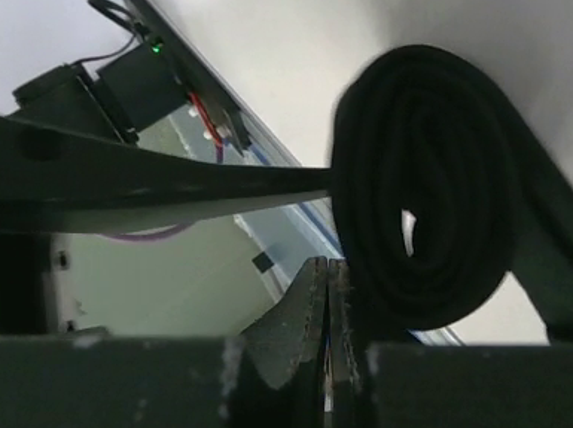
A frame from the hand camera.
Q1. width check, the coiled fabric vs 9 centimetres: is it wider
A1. nope

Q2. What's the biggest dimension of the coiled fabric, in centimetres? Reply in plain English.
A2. Based on the photo, the length of the coiled fabric is estimated at 7.4 centimetres.

